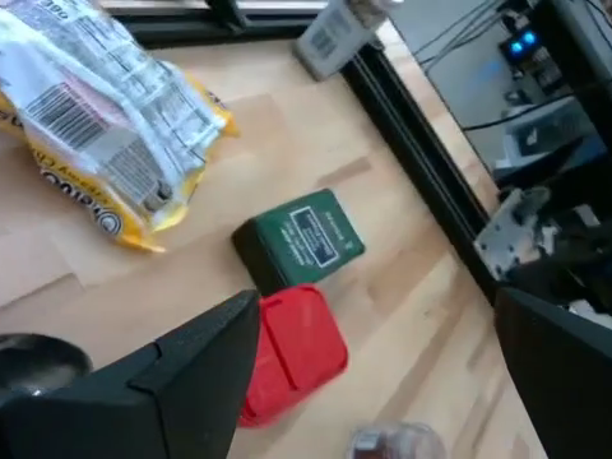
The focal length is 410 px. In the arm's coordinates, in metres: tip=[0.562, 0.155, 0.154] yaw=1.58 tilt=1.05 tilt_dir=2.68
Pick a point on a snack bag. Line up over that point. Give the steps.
Snack bag: at (117, 121)
Spot straight below the gripper: (169, 392)
Error right in the picture ~ -0.069 m
Error up in the picture ~ 0.123 m
Picture right, in the arm's axes = (cos(yaw), sin(yaw)) = (cos(1.58), sin(1.58)) = (-0.009, 1.000)
Picture up, in the arm's axes = (-sin(yaw), cos(yaw)) = (-1.000, -0.009)
Move = error right * picture right + error up * picture up = -0.069 * (-0.009, 1.000) + 0.123 * (-1.000, -0.009) = (-0.122, -0.070) m
New position = tip + move = (0.562, 0.155) + (-0.122, -0.070) = (0.440, 0.085) m
Length of the move = sqrt((-0.122)**2 + (-0.070)**2) = 0.141 m
Lined up already (within 0.02 m)? 0.141 >= 0.02, so no
